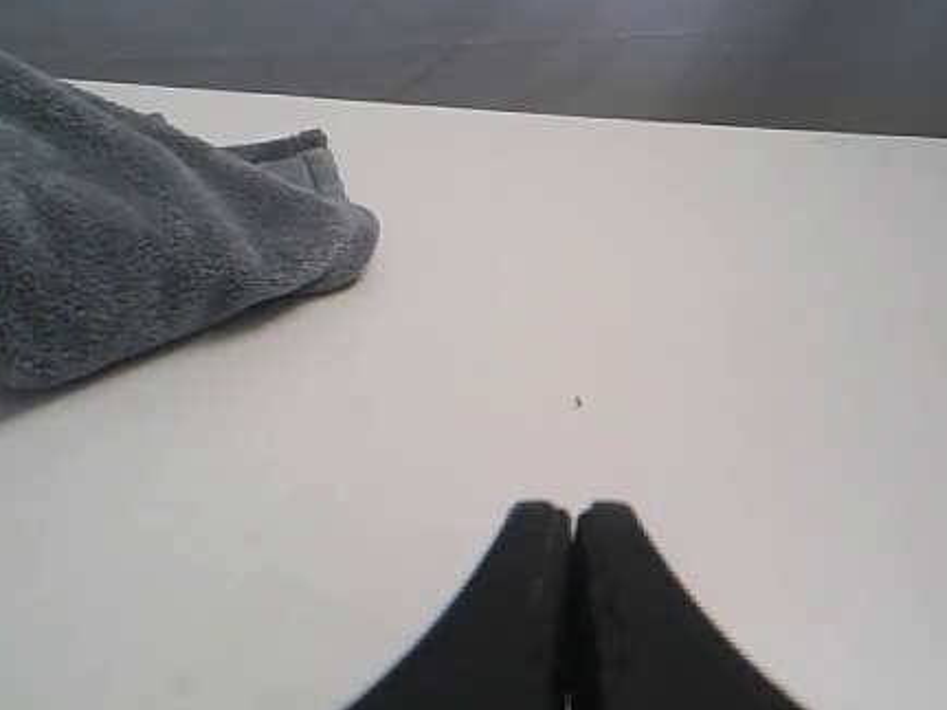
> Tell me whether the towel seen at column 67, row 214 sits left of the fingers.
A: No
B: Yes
B
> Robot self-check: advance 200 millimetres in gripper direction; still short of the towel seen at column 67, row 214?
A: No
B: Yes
B
